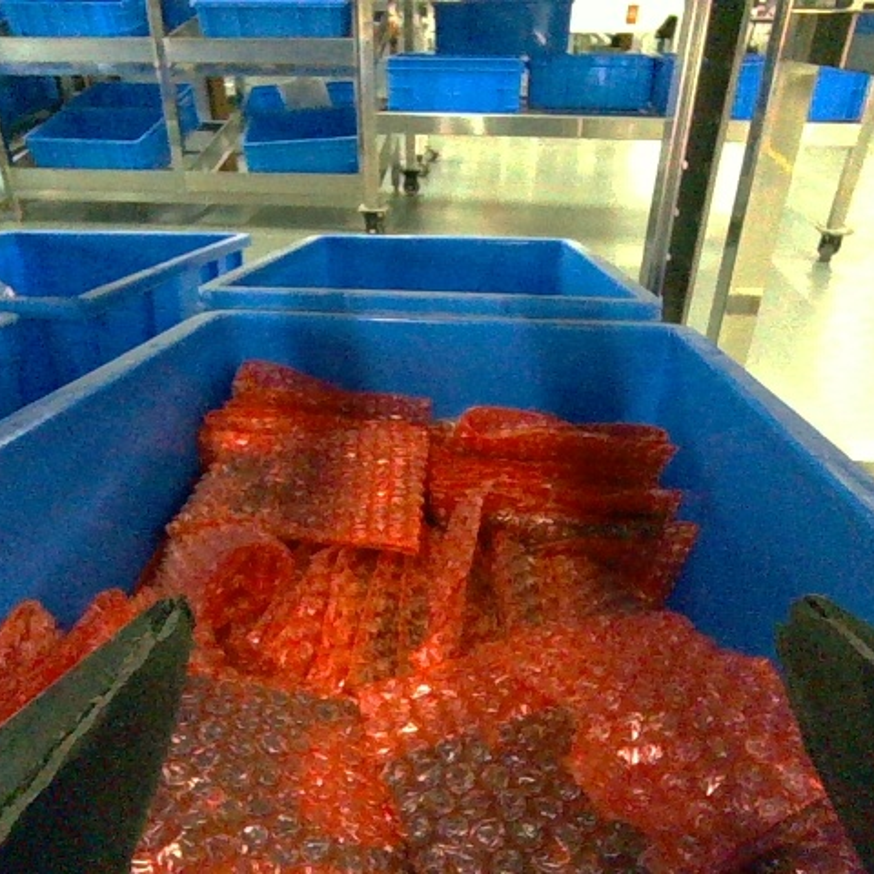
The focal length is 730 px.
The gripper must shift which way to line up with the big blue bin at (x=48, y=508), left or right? I'm going with left.
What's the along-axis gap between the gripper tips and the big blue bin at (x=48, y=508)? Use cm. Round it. Approximately 19 cm.
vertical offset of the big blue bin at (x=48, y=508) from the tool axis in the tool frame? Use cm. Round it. Go 11 cm down.
